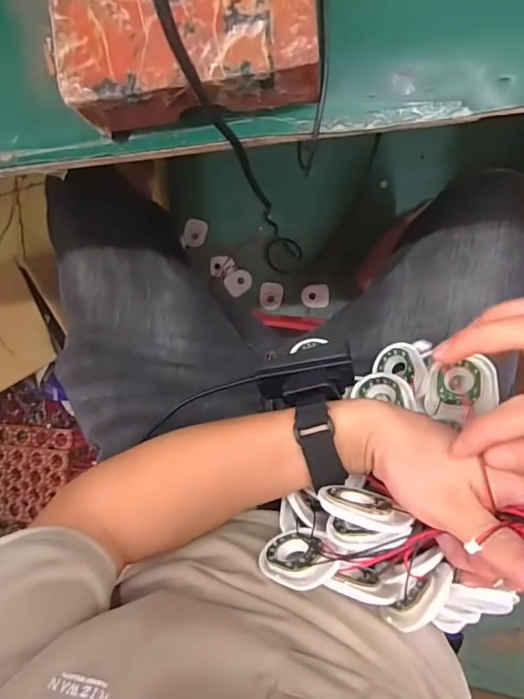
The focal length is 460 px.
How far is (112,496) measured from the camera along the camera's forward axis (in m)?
0.31

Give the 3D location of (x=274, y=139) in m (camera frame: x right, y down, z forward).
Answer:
(0.007, -0.122, 0.267)

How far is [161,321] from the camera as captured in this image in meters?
0.46

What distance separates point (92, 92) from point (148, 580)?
0.983ft

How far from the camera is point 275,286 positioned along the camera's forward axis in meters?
0.99

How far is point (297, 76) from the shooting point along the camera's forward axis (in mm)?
227

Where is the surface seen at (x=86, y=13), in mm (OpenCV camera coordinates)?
(-87, -167, 229)

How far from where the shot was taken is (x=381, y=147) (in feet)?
3.07

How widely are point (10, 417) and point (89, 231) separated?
550 mm

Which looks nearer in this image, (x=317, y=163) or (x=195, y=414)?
(x=195, y=414)

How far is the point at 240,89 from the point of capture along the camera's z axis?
0.23 metres

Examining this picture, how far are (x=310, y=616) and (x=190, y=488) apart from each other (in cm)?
11.0

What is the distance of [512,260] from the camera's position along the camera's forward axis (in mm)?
448

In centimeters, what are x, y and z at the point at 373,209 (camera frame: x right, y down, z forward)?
(23.5, -29.5, 96.8)

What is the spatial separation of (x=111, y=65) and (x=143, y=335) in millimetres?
252

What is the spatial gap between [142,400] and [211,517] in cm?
13.0

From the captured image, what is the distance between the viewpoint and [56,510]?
0.32 metres

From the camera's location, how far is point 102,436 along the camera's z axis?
0.41m

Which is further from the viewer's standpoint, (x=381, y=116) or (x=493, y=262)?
(x=493, y=262)

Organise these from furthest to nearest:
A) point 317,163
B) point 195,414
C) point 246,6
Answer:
1. point 317,163
2. point 195,414
3. point 246,6

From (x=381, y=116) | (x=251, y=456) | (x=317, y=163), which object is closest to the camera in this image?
(x=381, y=116)

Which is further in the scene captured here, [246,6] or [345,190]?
[345,190]

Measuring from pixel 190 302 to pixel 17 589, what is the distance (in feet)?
1.00
